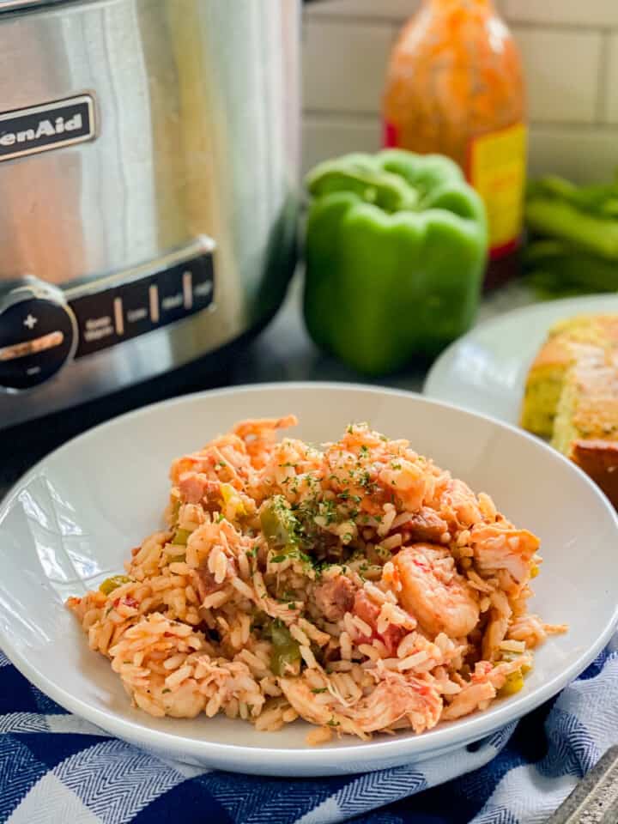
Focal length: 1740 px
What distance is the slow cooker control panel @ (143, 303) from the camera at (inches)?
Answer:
28.4 inches.
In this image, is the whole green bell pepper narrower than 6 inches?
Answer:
Yes.
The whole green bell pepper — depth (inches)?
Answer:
32.6 inches.
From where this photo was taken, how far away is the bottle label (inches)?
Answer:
36.5 inches.
